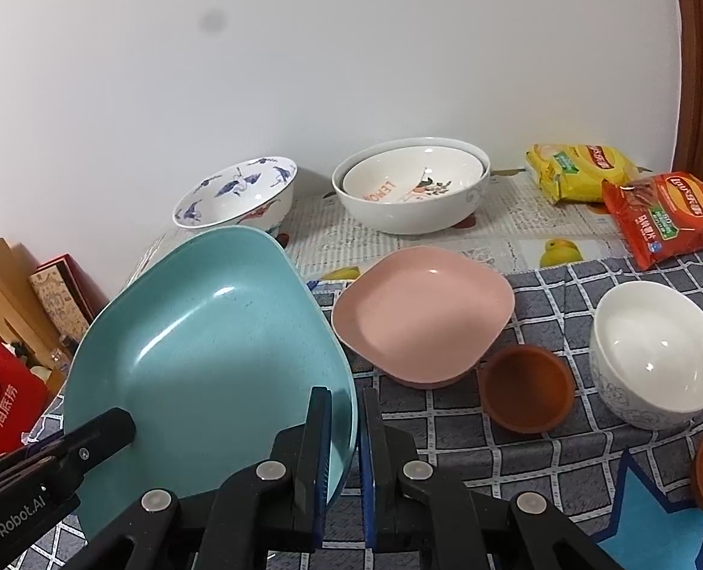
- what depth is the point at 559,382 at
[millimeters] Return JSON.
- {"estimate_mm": 230}
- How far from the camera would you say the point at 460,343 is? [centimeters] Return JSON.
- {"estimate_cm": 29.5}
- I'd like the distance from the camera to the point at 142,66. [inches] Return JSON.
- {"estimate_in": 16.9}
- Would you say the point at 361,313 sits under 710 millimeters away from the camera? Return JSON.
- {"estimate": true}
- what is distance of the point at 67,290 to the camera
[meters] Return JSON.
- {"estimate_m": 0.645}
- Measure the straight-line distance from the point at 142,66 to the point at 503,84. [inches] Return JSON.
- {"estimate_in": 21.3}
